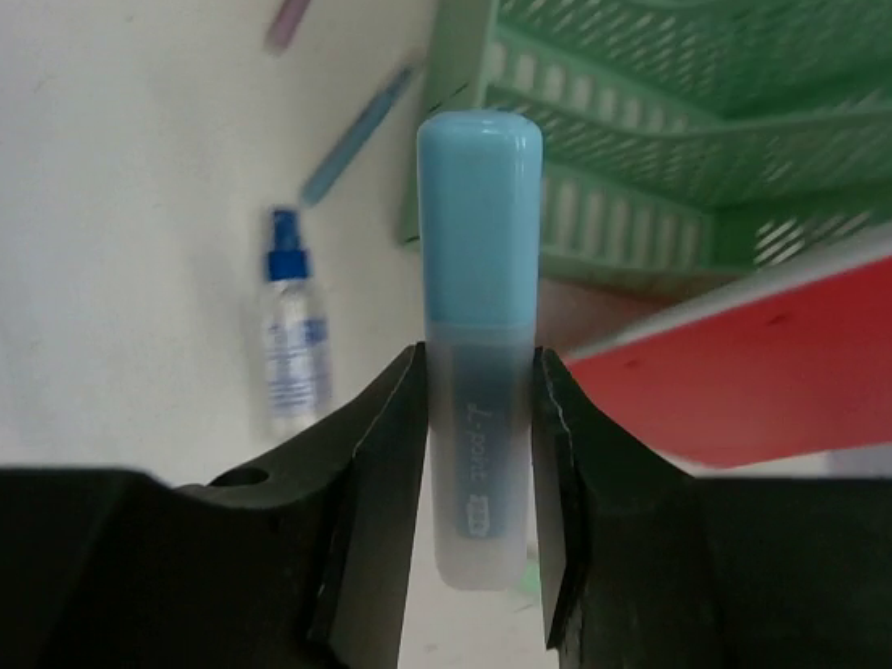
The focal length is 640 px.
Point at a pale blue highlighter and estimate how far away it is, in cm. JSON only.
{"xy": [480, 159], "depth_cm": 11.4}
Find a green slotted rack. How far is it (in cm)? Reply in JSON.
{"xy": [757, 75], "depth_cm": 47.7}
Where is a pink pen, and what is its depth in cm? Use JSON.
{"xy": [293, 7], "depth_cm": 35.7}
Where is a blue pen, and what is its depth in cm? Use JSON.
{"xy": [330, 168], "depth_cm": 36.4}
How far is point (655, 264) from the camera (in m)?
0.480
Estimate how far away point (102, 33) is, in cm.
31.7
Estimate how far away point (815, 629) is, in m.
0.029
